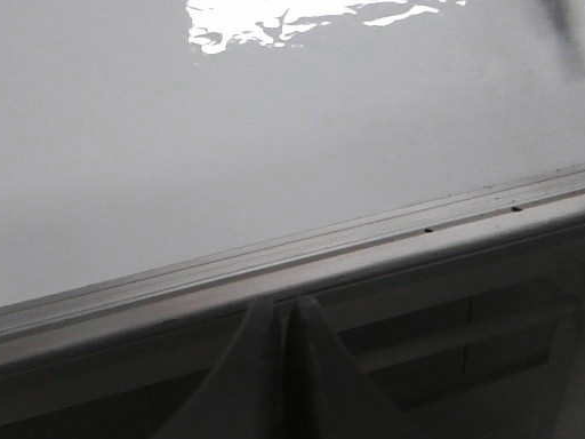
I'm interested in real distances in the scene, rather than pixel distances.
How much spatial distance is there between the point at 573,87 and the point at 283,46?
0.109m

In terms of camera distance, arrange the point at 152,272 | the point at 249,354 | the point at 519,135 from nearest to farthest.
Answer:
the point at 249,354 < the point at 152,272 < the point at 519,135

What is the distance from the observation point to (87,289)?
0.589ft

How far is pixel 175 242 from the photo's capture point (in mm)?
187

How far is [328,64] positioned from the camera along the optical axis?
0.656ft

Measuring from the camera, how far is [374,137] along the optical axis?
0.199 m

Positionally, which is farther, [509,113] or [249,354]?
[509,113]

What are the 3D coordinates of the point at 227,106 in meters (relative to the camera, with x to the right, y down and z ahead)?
(-0.023, -0.039, 0.194)

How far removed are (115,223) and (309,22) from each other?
0.098 meters

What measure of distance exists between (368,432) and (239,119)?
0.139 meters

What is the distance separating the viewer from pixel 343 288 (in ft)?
0.602

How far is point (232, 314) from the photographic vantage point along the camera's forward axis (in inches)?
6.83

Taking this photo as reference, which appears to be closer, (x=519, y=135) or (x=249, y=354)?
(x=249, y=354)

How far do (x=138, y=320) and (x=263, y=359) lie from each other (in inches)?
3.58

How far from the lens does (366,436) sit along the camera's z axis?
7.1cm

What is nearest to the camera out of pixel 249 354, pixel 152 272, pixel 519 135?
pixel 249 354

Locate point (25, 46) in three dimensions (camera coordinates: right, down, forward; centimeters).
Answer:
(-9.1, -5.9, 18.8)

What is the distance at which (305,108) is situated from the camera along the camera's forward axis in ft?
0.646

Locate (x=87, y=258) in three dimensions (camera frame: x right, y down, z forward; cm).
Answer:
(-6.6, 1.3, 18.4)

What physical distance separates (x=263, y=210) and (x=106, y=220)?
0.170ft

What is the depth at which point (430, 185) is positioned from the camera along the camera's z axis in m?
0.199

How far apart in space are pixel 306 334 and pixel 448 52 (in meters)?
0.147
